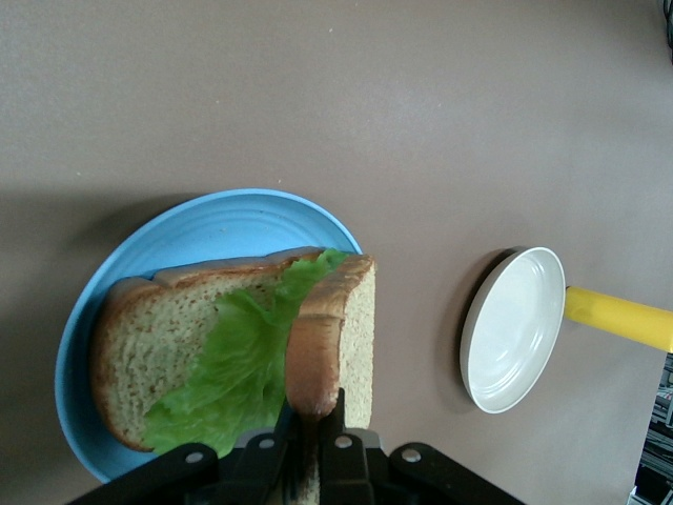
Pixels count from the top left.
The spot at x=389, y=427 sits 15.5 inches from the camera.
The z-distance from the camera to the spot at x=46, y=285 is 7.9 inches.
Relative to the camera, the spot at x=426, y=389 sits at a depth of 16.5 inches.
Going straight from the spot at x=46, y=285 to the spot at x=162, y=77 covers 4.8 inches.
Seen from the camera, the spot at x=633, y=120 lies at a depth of 23.3 inches.
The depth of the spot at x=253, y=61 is 9.4 inches.
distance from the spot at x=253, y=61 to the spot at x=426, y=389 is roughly 13.4 inches
